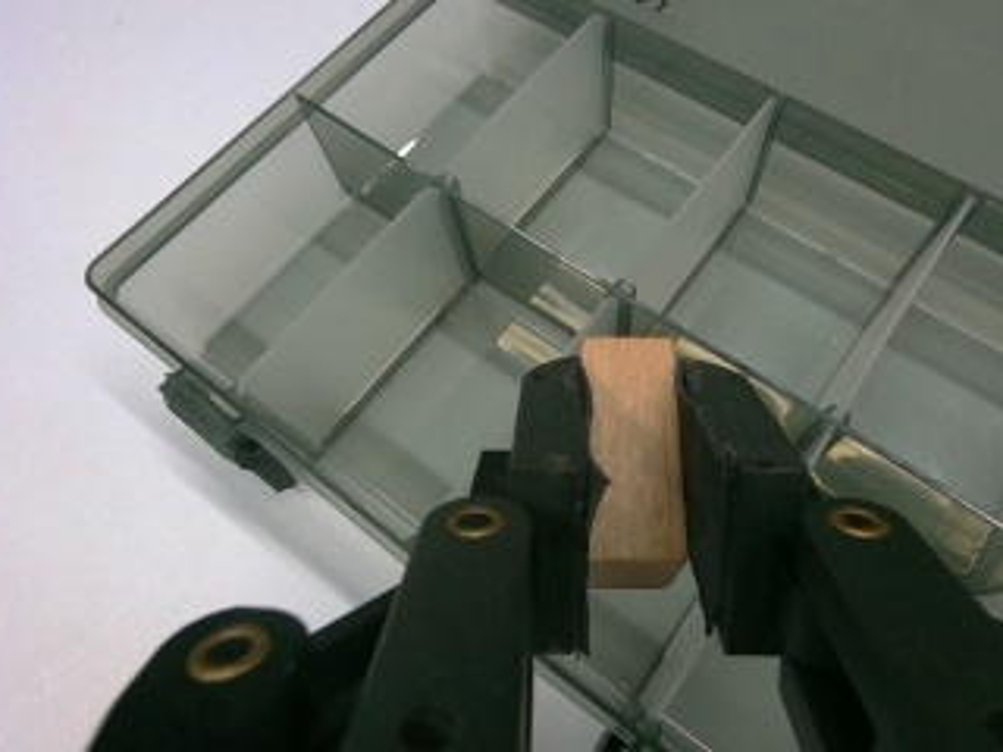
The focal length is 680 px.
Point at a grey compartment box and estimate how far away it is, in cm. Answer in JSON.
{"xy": [888, 195], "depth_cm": 15.9}
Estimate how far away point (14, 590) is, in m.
0.16
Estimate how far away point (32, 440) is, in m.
0.17
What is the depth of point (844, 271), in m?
0.18
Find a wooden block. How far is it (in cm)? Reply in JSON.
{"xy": [640, 549], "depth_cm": 8.8}
